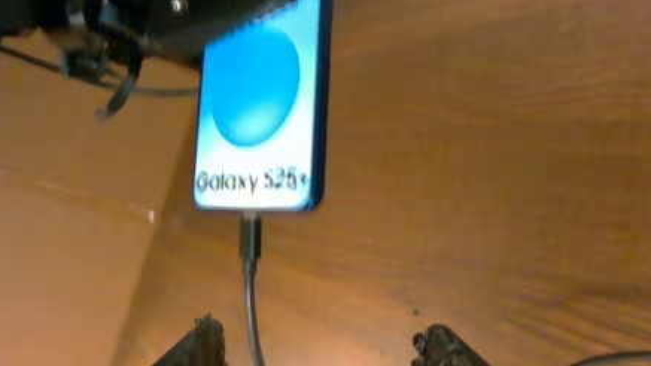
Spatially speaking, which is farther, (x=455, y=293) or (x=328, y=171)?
(x=328, y=171)

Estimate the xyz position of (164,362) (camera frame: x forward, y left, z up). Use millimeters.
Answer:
(74, 24, -27)

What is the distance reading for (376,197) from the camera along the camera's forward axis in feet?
1.667

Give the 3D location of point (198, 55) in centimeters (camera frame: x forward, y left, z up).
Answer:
(24.3, 6.4, 6.5)

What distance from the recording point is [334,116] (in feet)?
2.002

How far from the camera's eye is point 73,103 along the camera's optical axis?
832mm

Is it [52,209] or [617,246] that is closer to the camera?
[617,246]

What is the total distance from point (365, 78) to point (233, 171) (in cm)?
39.9

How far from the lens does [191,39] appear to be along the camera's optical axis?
22.4 centimetres

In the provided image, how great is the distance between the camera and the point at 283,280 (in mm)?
585

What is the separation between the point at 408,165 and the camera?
485mm

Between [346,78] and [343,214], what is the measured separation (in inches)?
7.33

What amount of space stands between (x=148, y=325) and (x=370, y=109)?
0.561m

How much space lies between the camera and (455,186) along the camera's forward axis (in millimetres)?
433

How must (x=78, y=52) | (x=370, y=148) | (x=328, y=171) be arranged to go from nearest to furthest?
1. (x=78, y=52)
2. (x=370, y=148)
3. (x=328, y=171)

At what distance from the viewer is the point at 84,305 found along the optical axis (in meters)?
0.872

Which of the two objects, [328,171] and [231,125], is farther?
[328,171]

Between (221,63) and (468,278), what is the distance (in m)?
0.272

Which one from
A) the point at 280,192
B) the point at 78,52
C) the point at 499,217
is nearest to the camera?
the point at 280,192

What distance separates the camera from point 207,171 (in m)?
0.225

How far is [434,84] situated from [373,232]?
165 mm

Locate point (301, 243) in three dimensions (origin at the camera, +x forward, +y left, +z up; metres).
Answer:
(0.582, 0.028, -0.072)

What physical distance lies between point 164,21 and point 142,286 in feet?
2.607
